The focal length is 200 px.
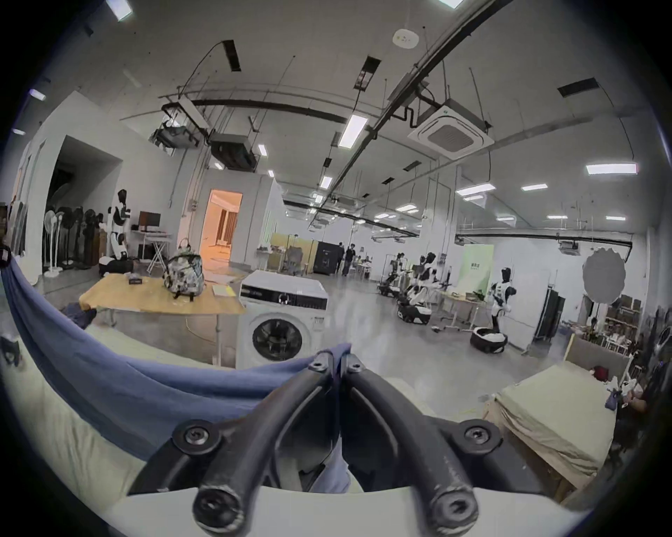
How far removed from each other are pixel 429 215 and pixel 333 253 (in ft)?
12.737

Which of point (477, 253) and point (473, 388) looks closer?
point (473, 388)

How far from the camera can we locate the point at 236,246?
5.699m

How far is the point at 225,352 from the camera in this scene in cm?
170.2

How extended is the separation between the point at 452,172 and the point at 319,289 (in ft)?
23.320

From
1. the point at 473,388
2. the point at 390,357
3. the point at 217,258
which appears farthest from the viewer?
the point at 217,258

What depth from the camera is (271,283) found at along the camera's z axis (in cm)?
135.3

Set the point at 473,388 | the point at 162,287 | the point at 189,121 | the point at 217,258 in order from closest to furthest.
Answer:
the point at 162,287 < the point at 473,388 < the point at 189,121 < the point at 217,258

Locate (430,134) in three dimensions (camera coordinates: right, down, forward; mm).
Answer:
(1478, -2092, 2419)

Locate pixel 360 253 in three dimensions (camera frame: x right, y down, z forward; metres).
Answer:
(1.000, -0.608, 7.995)

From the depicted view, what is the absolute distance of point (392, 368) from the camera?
210.7 centimetres

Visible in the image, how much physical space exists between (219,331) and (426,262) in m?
4.076

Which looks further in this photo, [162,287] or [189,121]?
[189,121]

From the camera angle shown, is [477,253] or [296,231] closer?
[477,253]

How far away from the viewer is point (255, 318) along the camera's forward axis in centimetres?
122.2

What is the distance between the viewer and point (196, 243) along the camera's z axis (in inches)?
208.16

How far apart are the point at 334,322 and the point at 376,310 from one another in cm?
160.1

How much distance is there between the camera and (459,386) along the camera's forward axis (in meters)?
1.745

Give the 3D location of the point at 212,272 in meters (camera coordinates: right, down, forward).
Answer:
(-3.195, 0.091, 4.526)

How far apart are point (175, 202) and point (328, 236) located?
18.951 ft

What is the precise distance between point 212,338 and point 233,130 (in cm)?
689.3

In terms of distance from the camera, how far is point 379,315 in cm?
429.3

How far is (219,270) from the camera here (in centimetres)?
485.7
